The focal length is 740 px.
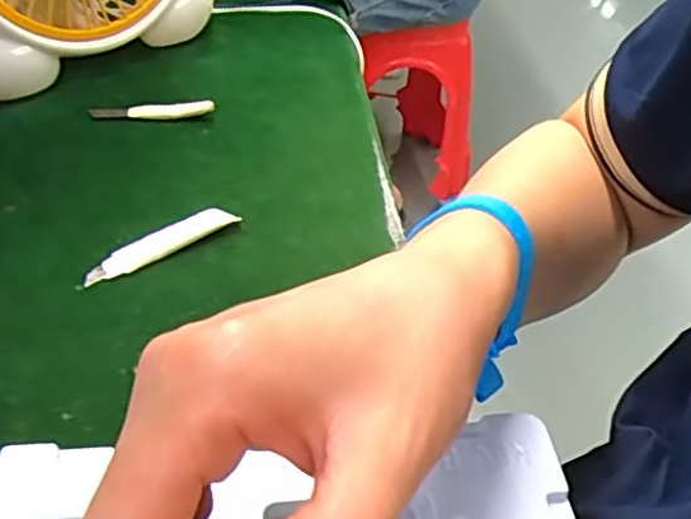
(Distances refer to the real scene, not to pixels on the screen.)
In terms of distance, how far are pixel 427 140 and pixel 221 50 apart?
1.357 meters

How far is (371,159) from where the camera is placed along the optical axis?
49.9cm

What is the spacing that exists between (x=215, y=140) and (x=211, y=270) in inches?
5.28

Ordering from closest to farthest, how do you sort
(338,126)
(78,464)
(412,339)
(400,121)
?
(412,339)
(78,464)
(338,126)
(400,121)

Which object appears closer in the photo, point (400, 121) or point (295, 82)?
point (295, 82)

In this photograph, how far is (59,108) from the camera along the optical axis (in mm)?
524

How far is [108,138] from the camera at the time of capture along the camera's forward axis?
1.644 ft

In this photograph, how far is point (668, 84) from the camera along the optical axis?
0.294 meters

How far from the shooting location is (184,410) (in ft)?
0.495

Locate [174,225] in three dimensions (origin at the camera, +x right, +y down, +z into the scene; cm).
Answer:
(-9.7, -1.9, 42.0)

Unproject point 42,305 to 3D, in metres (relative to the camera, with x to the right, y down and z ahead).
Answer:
(-0.158, 0.024, 0.386)

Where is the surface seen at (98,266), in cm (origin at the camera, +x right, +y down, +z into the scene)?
(-13.4, 0.4, 40.0)

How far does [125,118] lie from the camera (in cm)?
51.6

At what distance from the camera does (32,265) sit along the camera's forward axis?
15.98 inches

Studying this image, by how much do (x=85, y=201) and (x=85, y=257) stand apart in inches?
2.17

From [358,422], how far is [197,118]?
396 mm

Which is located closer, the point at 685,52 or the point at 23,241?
the point at 685,52

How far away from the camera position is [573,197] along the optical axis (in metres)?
0.353

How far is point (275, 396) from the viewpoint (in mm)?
157

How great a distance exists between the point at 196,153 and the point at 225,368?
1.182 ft

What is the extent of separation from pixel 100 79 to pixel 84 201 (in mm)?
141

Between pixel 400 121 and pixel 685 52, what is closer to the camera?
pixel 685 52

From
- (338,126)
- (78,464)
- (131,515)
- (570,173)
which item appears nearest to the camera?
(131,515)
